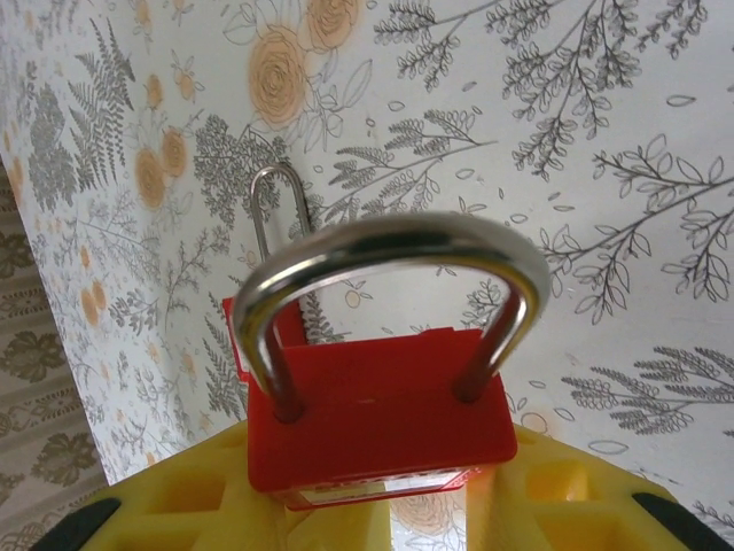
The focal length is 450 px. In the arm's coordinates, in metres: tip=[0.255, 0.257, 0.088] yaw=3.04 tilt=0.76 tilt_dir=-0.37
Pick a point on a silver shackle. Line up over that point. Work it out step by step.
Silver shackle: at (390, 247)
Going straight down, the gripper lands at: (528, 339)
Gap right in the picture: about 0.028 m (as if seen from straight overhead; perspective puts the point's pixel left of the landing spot)
Gap up in the picture: about 0.049 m
Picture right, in the arm's axes = (cos(yaw), sin(yaw)) = (cos(3.04), sin(3.04)) = (-0.995, 0.101)
Picture up, in the arm's axes = (-sin(yaw), cos(yaw)) = (-0.101, -0.995)
Move = gap right * picture right + gap up * picture up = 0.028 * (-0.995, 0.101) + 0.049 * (-0.101, -0.995) = (-0.033, -0.046) m
Target = tip + move = (0.255, 0.257) + (-0.033, -0.046) = (0.222, 0.211) m
Distance to move = sqrt((-0.033)^2 + (-0.046)^2) = 0.057 m
Lined up before the move (within 0.02 m)? 0.057 >= 0.02, so no
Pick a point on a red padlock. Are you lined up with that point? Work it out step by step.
Red padlock: at (384, 419)
Going straight down, the gripper lands at: (528, 339)
Gap right in the picture: about 0.016 m (as if seen from straight overhead; perspective puts the point's pixel left of the landing spot)
Gap up in the picture: about 0.020 m (as if seen from straight overhead; perspective puts the point's pixel below the landing spot)
Picture right, in the arm's axes = (cos(yaw), sin(yaw)) = (cos(3.04), sin(3.04)) = (-0.995, 0.101)
Picture up, in the arm's axes = (-sin(yaw), cos(yaw)) = (-0.101, -0.995)
Move = gap right * picture right + gap up * picture up = 0.016 * (-0.995, 0.101) + 0.020 * (-0.101, -0.995) = (-0.018, -0.018) m
Target = tip + move = (0.255, 0.257) + (-0.018, -0.018) = (0.237, 0.239) m
Distance to move = sqrt((-0.018)^2 + (-0.018)^2) = 0.025 m
Lined up (within 0.02 m)? 0.025 >= 0.02, so no
